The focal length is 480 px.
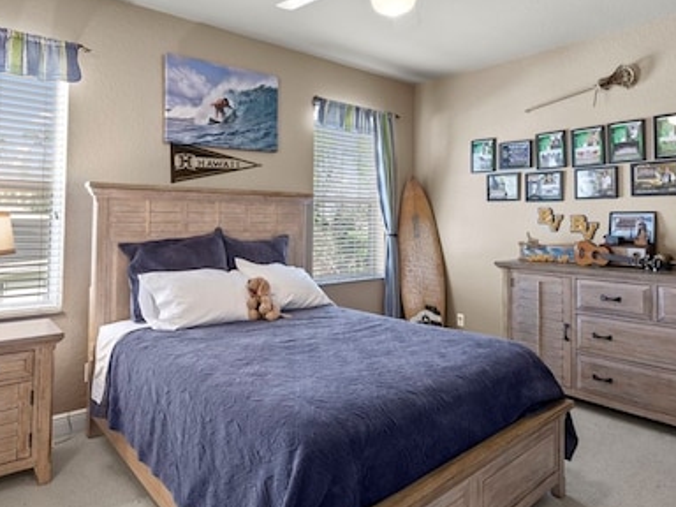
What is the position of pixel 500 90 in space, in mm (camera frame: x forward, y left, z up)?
(4165, -1425, 1424)

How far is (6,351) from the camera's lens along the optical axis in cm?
221

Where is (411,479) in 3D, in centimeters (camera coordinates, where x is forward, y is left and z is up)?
(153, -23, -72)

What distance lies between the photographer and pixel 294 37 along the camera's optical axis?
3.61 meters

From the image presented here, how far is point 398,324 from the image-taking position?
263cm

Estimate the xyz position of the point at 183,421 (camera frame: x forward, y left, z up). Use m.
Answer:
(1.73, 0.55, -0.60)

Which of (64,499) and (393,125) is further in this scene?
(393,125)

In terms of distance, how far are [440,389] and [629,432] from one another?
1953 millimetres

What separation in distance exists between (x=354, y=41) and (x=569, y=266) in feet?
7.57

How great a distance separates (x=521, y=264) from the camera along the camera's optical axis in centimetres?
354

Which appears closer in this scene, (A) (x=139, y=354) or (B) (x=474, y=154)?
(A) (x=139, y=354)

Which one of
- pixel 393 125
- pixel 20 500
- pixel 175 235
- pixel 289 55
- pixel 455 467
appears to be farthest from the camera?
pixel 393 125

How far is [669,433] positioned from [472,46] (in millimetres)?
2997

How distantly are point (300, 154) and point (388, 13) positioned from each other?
214 cm

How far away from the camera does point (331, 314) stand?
2978mm

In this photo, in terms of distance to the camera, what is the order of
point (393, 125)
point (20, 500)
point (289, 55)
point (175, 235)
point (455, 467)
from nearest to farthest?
point (455, 467), point (20, 500), point (175, 235), point (289, 55), point (393, 125)

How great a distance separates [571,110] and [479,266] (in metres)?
1.49

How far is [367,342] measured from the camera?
2.26 meters

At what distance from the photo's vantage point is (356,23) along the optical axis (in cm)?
334

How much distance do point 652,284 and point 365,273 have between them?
7.78 feet

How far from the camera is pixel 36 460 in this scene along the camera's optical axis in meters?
2.31

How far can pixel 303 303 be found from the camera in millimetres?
3069

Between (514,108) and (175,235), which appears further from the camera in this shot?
(514,108)
